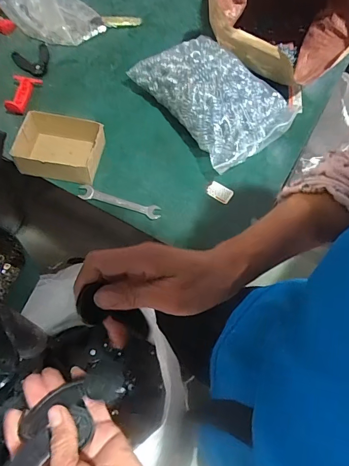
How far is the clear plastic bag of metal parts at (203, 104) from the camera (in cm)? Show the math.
Edge pixels: (176, 45), (269, 145)
Real span ≈ 23.9 cm
Apparent span = √((269 − 176)² + (145 − 45)²) = 137 px
Focal length ≈ 370 px
Distance = focal length × real span ÷ apparent span = 370 × 23.9 ÷ 137 = 64.5 cm
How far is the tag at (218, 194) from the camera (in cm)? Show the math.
Edge pixels: (207, 186), (231, 199)
Real span ≈ 4.5 cm
Apparent span = √((231 − 207)² + (199 − 186)²) = 27 px
Distance = focal length × real span ÷ apparent span = 370 × 4.5 ÷ 27 = 61.7 cm
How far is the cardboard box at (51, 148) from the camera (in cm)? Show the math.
Edge pixels: (14, 140), (101, 156)
Real span ≈ 14.4 cm
Apparent span = √((101 − 14)² + (156 − 140)²) = 88 px
Distance = focal length × real span ÷ apparent span = 370 × 14.4 ÷ 88 = 60.5 cm
